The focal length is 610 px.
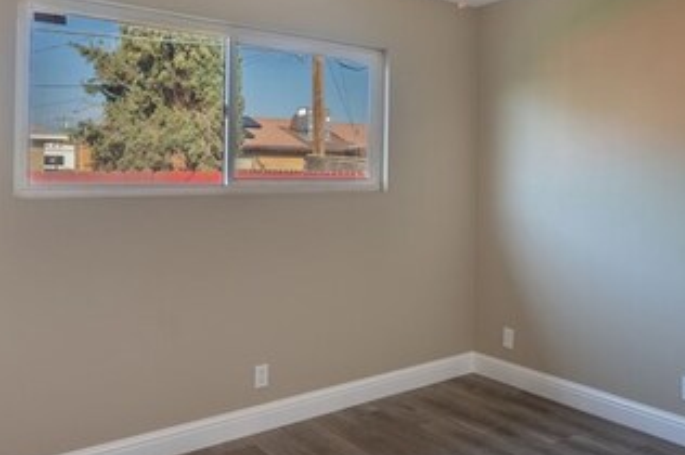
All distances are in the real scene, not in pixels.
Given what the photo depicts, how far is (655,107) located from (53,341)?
3.05m

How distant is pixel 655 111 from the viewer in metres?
2.95

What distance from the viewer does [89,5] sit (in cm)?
297

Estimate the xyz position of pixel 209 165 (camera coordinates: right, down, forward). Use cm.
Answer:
(-64, -33, 331)

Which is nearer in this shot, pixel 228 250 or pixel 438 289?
pixel 228 250

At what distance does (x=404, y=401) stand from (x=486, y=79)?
2160 mm

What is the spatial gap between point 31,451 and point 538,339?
2607mm

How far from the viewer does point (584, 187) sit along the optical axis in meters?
3.38

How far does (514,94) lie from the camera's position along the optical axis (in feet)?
12.6

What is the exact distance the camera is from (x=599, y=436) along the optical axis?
123 inches

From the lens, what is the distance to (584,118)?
335 centimetres

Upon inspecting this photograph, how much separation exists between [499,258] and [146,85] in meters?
2.34

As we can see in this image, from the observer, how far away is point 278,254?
11.4 feet

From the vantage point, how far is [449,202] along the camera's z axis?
13.4 feet

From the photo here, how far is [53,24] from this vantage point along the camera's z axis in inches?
115

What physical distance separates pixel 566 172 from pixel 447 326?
1335 millimetres

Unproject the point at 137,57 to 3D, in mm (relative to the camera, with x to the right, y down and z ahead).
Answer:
(-935, -823, 3105)

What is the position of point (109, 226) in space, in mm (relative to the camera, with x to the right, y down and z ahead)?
(-1004, -24, 3048)

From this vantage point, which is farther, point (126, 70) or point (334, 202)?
point (334, 202)

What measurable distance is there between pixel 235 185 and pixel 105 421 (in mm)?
1210

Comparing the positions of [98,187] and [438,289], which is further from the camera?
[438,289]
